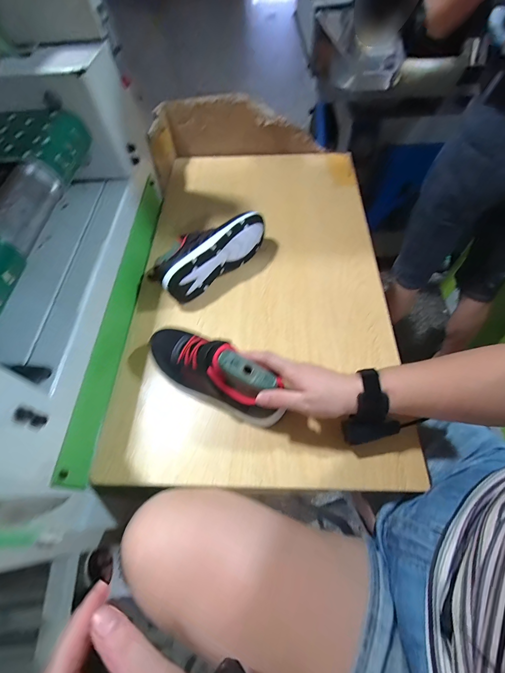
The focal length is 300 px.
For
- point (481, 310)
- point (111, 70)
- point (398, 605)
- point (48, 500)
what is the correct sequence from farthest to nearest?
1. point (481, 310)
2. point (111, 70)
3. point (48, 500)
4. point (398, 605)

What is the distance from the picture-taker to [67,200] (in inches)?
21.47

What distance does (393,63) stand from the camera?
756 millimetres

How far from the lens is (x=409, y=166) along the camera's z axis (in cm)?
116.6

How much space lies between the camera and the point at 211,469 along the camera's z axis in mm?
432

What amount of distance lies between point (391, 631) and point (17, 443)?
42.6 cm

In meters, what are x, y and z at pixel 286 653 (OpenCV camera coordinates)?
(0.036, 0.334, 0.319)

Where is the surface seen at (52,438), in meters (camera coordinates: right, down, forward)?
(-0.240, 0.122, 0.363)

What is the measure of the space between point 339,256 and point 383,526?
47.9 cm

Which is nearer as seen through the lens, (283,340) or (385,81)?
(283,340)

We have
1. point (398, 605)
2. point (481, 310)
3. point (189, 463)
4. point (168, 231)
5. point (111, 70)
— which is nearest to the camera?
point (398, 605)

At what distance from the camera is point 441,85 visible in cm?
81.1

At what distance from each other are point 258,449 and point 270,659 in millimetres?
211

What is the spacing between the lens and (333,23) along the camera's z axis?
72.6cm

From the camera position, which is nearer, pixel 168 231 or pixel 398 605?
pixel 398 605

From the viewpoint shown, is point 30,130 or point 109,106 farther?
point 109,106

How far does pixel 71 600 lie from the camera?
0.986 feet

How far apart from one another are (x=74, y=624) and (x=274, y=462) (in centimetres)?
27.4

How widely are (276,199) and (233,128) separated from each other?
10.45 inches

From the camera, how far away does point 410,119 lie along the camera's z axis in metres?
1.02

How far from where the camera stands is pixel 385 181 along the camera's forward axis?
124.9 centimetres

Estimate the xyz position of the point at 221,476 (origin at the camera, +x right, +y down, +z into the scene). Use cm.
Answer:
(-4.4, 19.6, 42.4)

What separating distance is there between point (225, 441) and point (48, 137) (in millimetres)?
506
